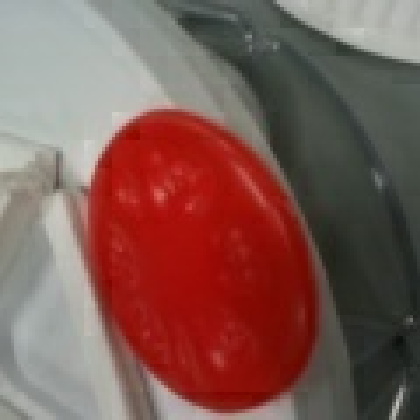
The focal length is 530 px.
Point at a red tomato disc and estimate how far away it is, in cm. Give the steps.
Location: (201, 257)
Endpoints: (134, 121), (271, 396)
Size in the image = √((271 − 134)² + (396 − 121)²) = 307 px
Real size ≈ 6.1 cm
Distance = focal length × real size ÷ size in the image = 530 × 6.1 ÷ 307 = 10.5 cm
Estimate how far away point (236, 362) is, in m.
0.106
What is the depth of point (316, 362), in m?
0.109
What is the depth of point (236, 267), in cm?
9.9
